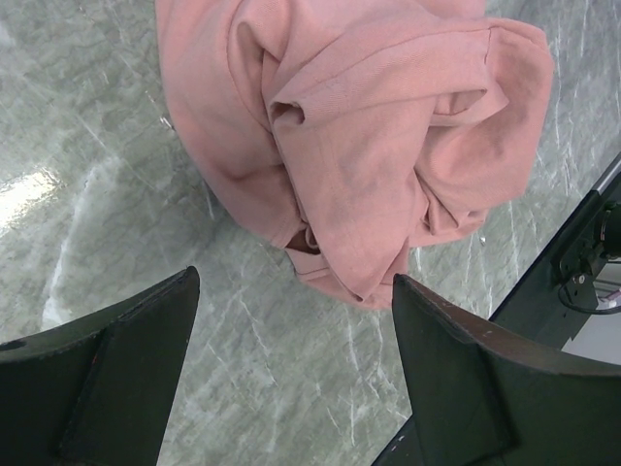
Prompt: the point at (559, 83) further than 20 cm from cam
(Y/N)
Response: Y

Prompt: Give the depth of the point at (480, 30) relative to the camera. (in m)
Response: 0.187 m

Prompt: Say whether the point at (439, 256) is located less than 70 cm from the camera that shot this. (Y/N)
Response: Y

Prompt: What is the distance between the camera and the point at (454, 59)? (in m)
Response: 0.176 m

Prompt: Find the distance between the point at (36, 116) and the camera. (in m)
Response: 0.190 m

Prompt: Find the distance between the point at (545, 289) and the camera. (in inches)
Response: 16.3 in

